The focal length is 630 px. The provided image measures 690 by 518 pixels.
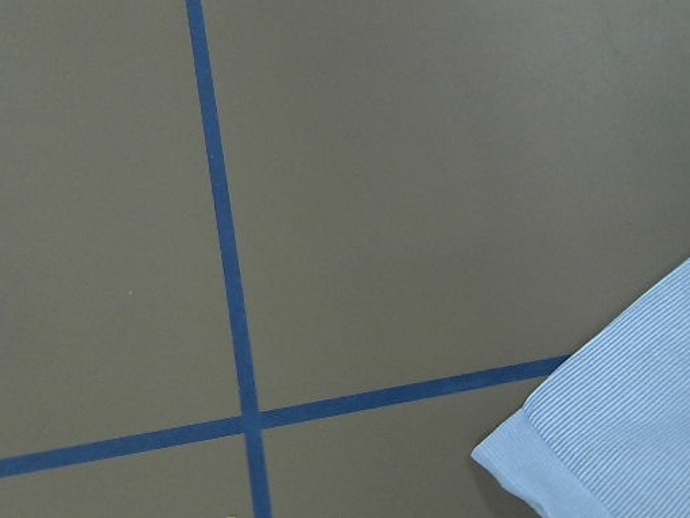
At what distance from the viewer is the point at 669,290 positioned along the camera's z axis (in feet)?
1.29

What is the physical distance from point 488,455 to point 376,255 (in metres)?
0.14

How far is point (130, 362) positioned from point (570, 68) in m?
0.34

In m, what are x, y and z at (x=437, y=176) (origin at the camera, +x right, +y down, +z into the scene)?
(0.059, -0.053, 0.400)

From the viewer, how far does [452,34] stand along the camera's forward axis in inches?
16.56

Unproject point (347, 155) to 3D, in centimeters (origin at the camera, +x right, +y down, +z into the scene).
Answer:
(0.1, -6.6, 40.0)

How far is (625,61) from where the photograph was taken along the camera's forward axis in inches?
16.74

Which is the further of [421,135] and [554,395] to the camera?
[421,135]

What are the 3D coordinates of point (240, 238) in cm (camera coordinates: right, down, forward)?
(-6.4, -1.3, 38.5)

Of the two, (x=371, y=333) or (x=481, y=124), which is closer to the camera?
(x=371, y=333)

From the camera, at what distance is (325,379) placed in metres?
0.37

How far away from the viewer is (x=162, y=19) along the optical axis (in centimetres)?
41.0

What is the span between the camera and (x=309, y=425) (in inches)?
14.41

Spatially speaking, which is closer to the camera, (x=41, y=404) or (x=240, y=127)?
(x=41, y=404)

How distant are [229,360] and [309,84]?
182 millimetres

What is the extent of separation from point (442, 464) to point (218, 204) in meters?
0.21

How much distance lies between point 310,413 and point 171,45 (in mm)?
249

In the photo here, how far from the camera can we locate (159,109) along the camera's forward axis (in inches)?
15.67

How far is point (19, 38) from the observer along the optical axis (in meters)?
0.40

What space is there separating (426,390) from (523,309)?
0.260ft

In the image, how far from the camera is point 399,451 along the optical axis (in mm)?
366
